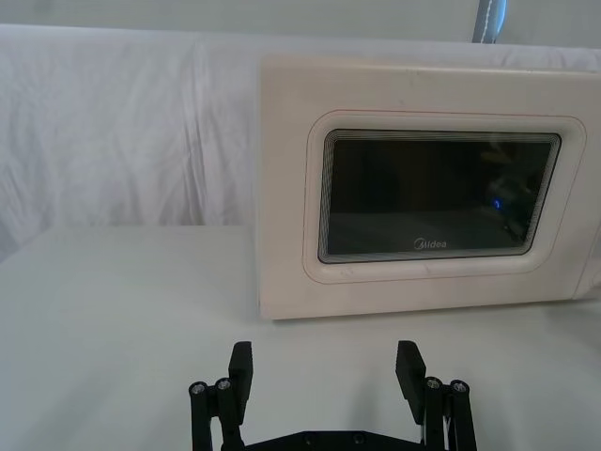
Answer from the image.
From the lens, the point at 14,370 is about 0.321 metres away.
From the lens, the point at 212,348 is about 0.353 metres away.
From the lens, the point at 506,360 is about 0.342 metres away.
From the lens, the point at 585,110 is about 0.329 metres away.
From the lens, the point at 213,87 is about 0.616 metres away.
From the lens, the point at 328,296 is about 0.364 metres away.
